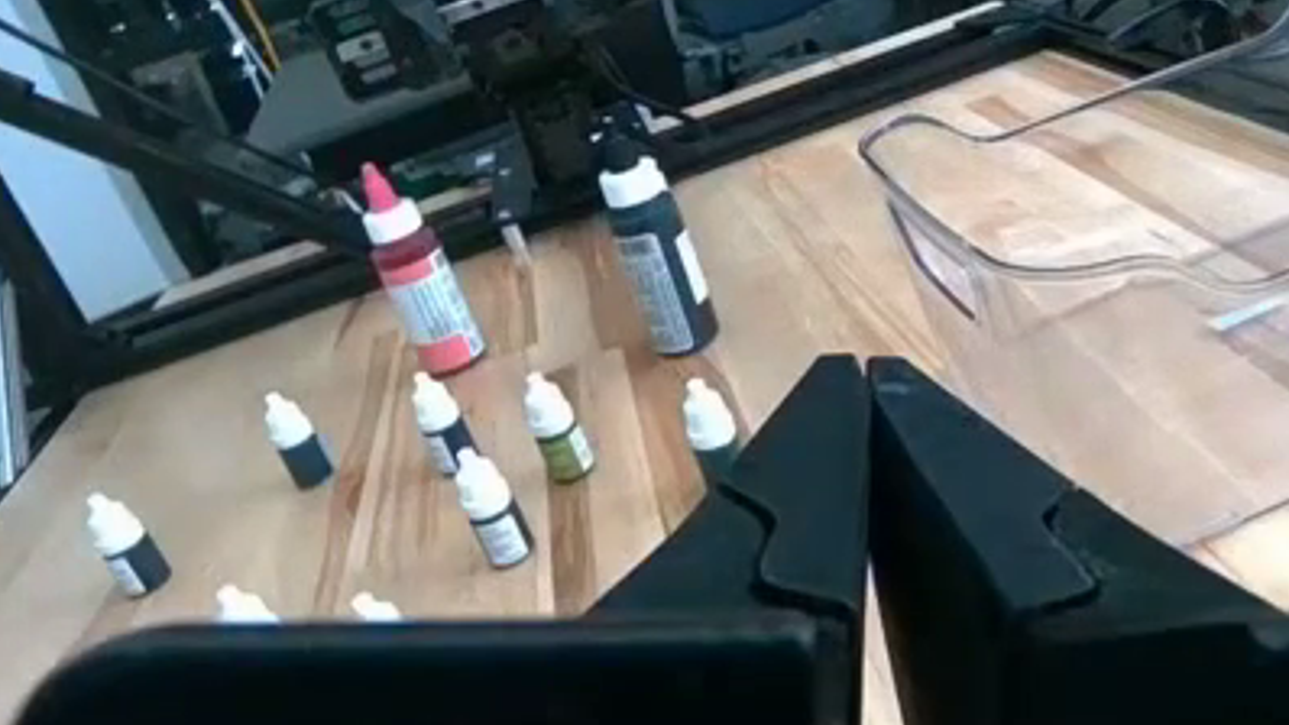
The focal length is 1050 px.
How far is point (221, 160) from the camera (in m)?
0.76
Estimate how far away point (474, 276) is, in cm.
64.7
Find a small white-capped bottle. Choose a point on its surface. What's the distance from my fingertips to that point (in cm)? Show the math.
Where the fingertips would meet: pixel (874, 394), depth ≈ 10.9 cm
Small white-capped bottle: pixel (484, 490), depth ≈ 39.0 cm
Forward = object depth − fingertip depth = 39.0 − 10.9 = 28.1 cm
Right of the fingertips ≈ -11.8 cm
Down from the fingertips ≈ 8.4 cm
Total distance = √(forward² + right² + down²) = √(28.1² + (-11.8)² + 8.4²) = 31.6 cm
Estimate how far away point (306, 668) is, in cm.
3.5
